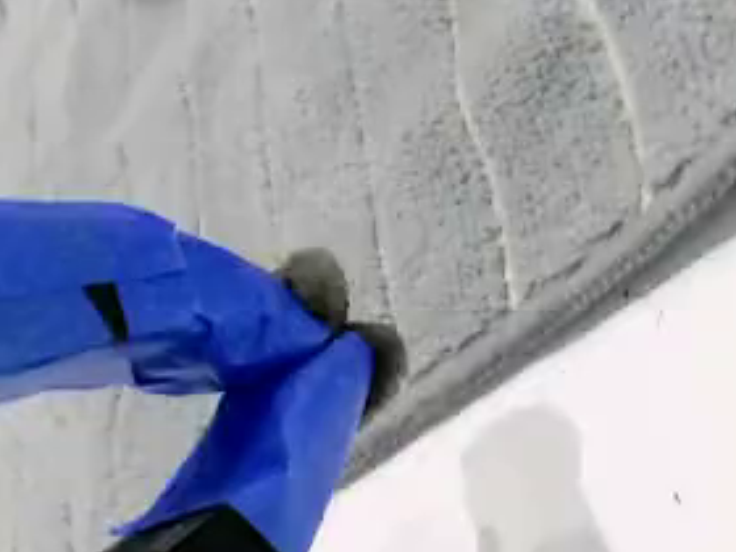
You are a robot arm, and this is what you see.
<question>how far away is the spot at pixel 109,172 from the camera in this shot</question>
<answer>Approx. 289 millimeters</answer>
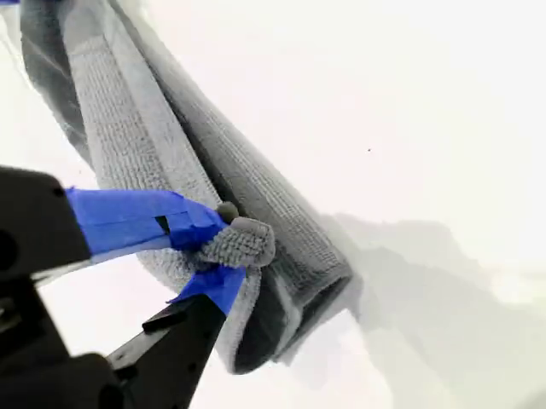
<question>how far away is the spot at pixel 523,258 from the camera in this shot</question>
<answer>Approx. 121 millimeters</answer>
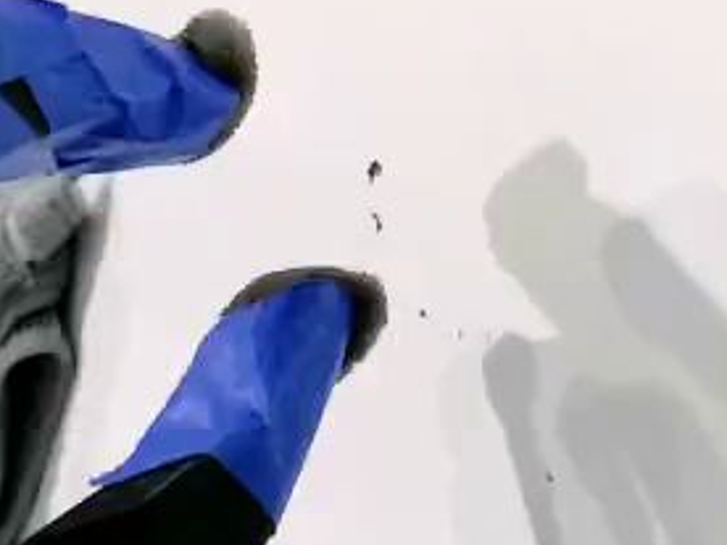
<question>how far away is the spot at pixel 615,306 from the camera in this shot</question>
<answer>Approx. 152 millimeters</answer>
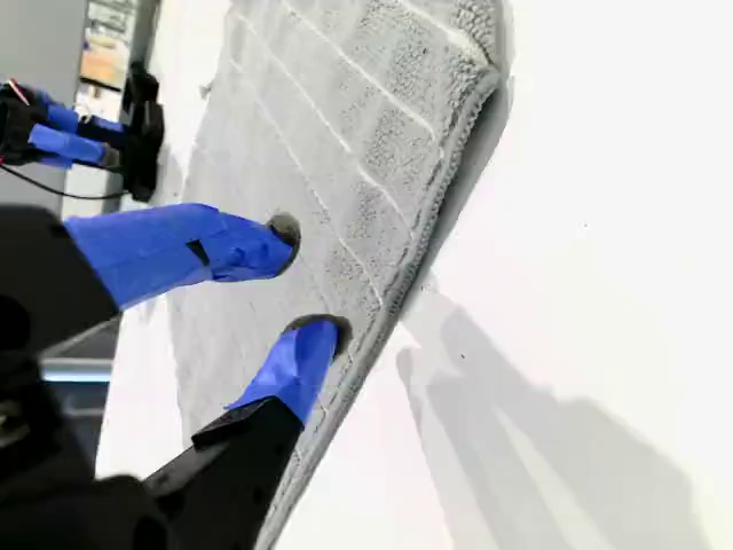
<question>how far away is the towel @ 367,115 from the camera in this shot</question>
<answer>Approx. 180 millimeters</answer>
